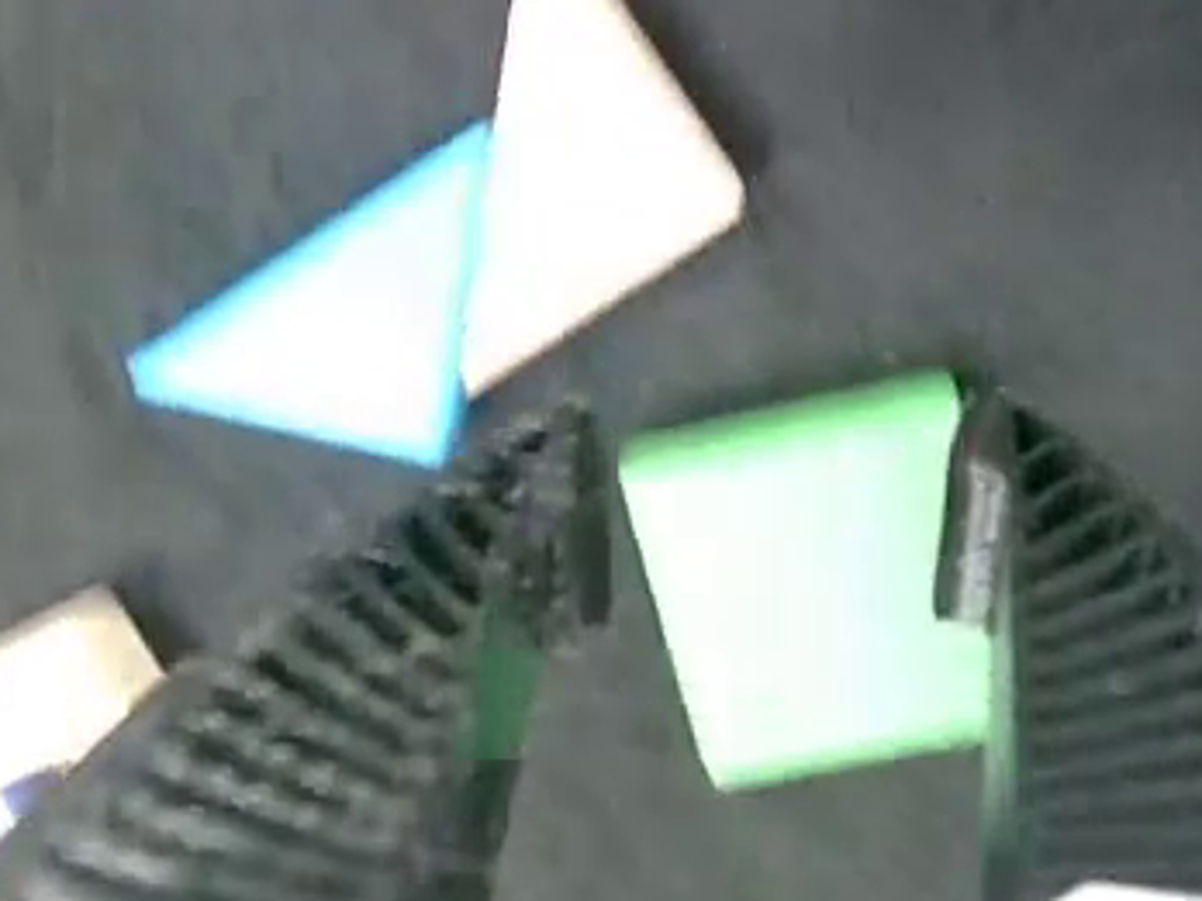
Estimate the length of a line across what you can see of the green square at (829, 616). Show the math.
Actual size ≈ 3.8 cm
Edge pixels: (787, 406), (859, 764)
Size in the image = √((859 - 787)² + (764 - 406)²) = 365 px
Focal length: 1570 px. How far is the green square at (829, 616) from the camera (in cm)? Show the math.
Distance from the camera = focal length · actual size / size in the image = 1570 · 3.8 / 365 = 16.3 cm
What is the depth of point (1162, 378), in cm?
15.8
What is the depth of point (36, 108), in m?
0.166
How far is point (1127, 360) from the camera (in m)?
0.158
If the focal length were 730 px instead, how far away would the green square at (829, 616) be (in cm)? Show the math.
Distance from the camera = focal length · actual size / size in the image = 730 · 3.8 / 365 = 7.6 cm
